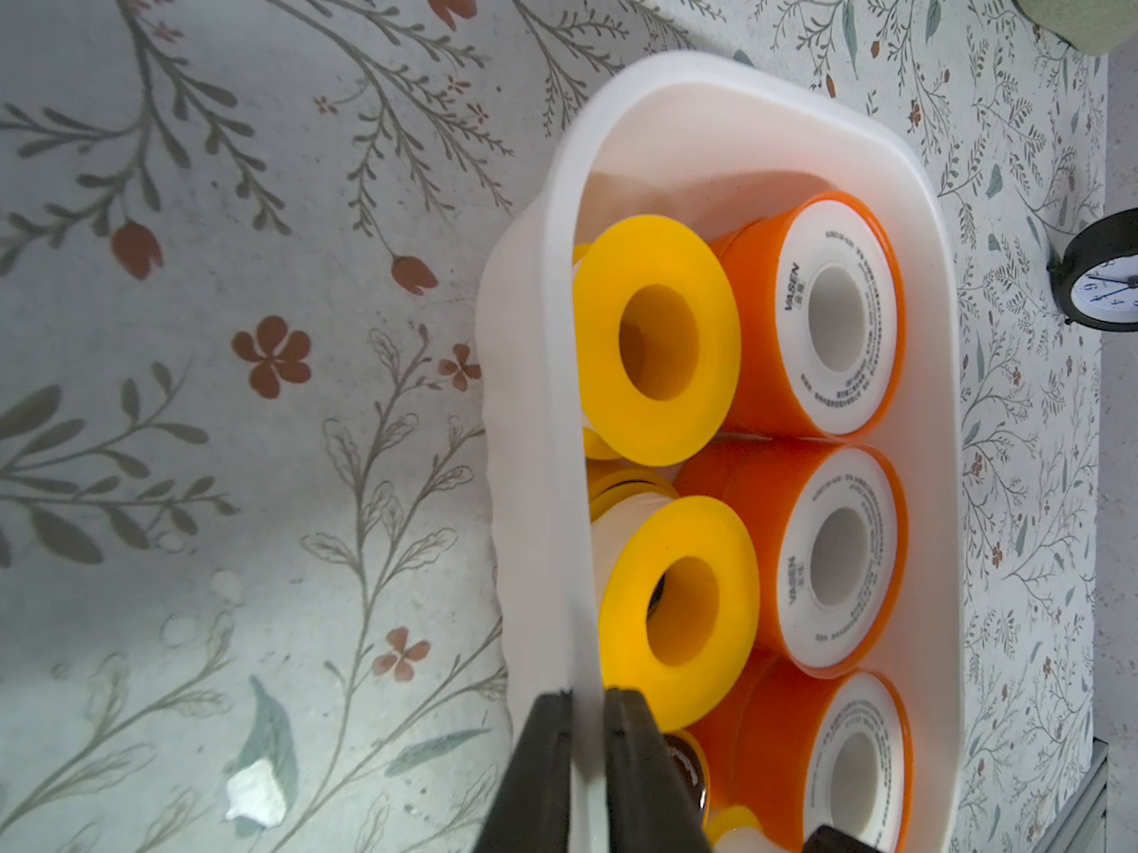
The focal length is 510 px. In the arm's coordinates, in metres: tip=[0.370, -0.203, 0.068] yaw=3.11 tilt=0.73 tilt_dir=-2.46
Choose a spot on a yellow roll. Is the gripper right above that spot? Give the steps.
Yellow roll: pixel (650, 287)
Where the gripper would land: (482, 613)
Error right in the picture ≈ 0.028 m
Error up in the picture ≈ 0.083 m
Picture right, in the arm's axes = (cos(yaw), sin(yaw)) = (cos(3.11), sin(3.11)) = (-1.000, 0.032)
Picture up, in the arm's axes = (-sin(yaw), cos(yaw)) = (-0.032, -1.000)
Move = error right * picture right + error up * picture up = 0.028 * (-1.000, 0.032) + 0.083 * (-0.032, -1.000) = (-0.031, -0.082) m
Target = tip + move = (0.370, -0.203) + (-0.031, -0.082) = (0.339, -0.285) m
Length of the move = sqrt((-0.031)^2 + (-0.082)^2) = 0.088 m
Lined up (within 0.02 m)? 0.088 >= 0.02, so no
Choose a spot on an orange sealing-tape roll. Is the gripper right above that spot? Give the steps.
Orange sealing-tape roll: pixel (823, 751)
Where the gripper would land: (482, 613)
Error right in the picture ≈ 0.089 m
Error up in the picture ≈ -0.043 m
Picture right, in the arm's axes = (cos(yaw), sin(yaw)) = (cos(3.11), sin(3.11)) = (-1.000, 0.032)
Picture up, in the arm's axes = (-sin(yaw), cos(yaw)) = (-0.032, -1.000)
Move = error right * picture right + error up * picture up = 0.089 * (-1.000, 0.032) + (-0.043) * (-0.032, -1.000) = (-0.088, 0.046) m
Target = tip + move = (0.370, -0.203) + (-0.088, 0.046) = (0.282, -0.157) m
Length of the move = sqrt((-0.088)^2 + 0.046^2) = 0.099 m
Lined up (within 0.02 m)? 0.099 >= 0.02, so no
